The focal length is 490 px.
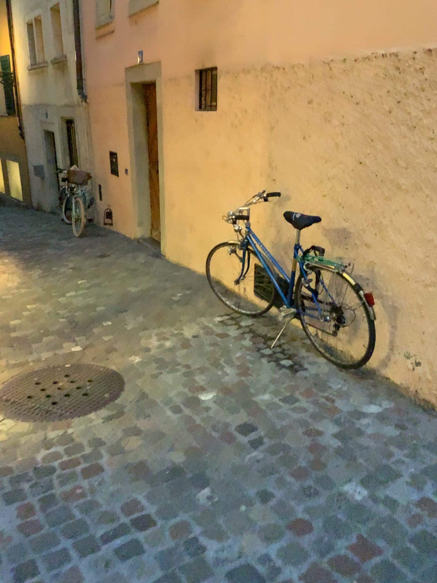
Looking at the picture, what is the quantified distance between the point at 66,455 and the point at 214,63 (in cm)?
356

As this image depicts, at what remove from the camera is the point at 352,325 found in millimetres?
3025

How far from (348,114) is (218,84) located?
5.86 feet

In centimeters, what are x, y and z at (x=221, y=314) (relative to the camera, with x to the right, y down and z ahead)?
(3, 24, 403)

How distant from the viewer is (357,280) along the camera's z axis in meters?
3.00

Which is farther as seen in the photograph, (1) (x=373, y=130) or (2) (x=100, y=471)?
(1) (x=373, y=130)

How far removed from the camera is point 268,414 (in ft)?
8.28

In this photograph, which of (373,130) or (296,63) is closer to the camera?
(373,130)

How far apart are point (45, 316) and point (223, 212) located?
181 cm

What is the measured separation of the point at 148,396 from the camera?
2.73m

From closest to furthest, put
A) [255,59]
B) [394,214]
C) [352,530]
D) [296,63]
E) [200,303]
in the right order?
1. [352,530]
2. [394,214]
3. [296,63]
4. [255,59]
5. [200,303]

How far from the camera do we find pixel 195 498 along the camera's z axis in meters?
1.89

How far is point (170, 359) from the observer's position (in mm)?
3215

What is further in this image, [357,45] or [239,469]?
[357,45]

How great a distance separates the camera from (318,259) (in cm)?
289

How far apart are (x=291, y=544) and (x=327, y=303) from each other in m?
1.68

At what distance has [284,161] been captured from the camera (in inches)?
138

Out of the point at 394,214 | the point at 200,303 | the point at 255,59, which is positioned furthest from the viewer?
the point at 200,303

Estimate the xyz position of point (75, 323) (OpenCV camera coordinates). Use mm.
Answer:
(-1141, 307, 3889)

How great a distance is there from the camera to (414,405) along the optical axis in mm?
2584

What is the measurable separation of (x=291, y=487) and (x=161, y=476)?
21.1 inches

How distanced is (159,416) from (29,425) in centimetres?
64

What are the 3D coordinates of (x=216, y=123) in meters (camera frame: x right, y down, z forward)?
(-0.01, -1.47, 4.41)
